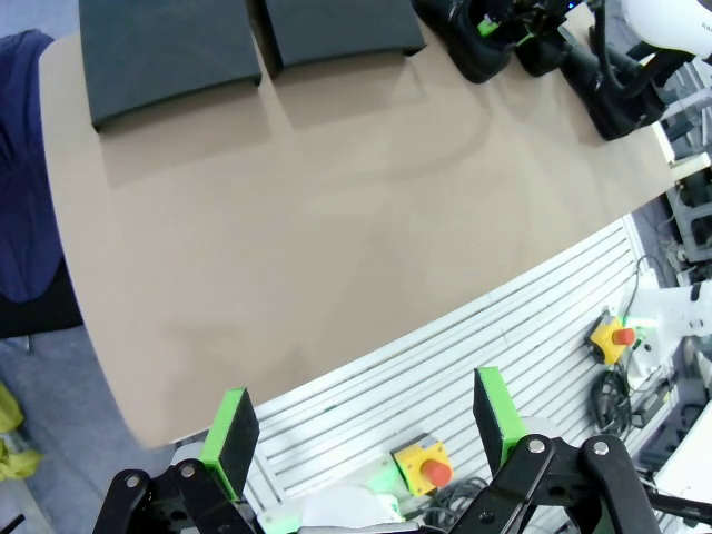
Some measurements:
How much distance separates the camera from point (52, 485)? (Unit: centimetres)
101.5 centimetres
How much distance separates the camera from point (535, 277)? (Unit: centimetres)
75.5 centimetres
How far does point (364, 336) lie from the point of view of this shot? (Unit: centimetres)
49.8 centimetres
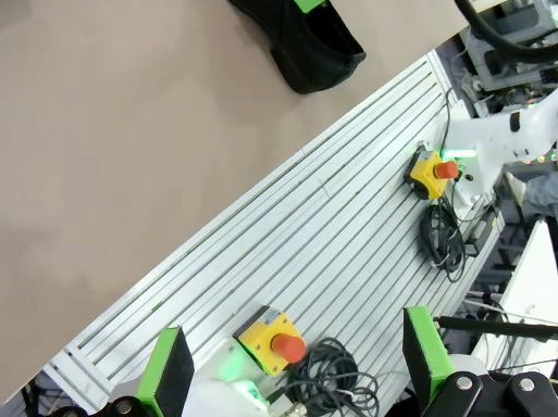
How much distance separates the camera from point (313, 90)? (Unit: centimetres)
48.3 centimetres
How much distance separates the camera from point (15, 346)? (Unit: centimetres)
30.7 centimetres
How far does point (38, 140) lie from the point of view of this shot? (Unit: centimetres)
32.9 centimetres
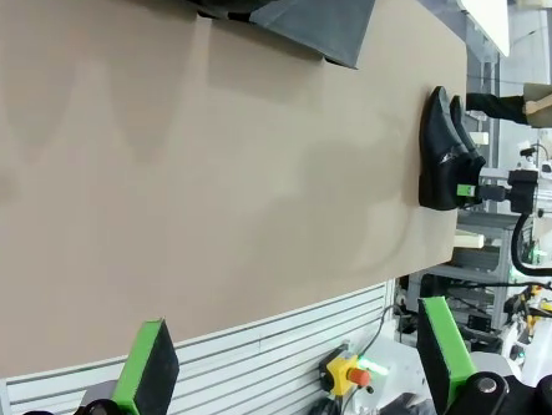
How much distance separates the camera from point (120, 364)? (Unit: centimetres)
61.5 centimetres
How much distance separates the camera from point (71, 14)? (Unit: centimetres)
37.0 centimetres
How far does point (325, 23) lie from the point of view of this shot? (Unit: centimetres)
53.7 centimetres
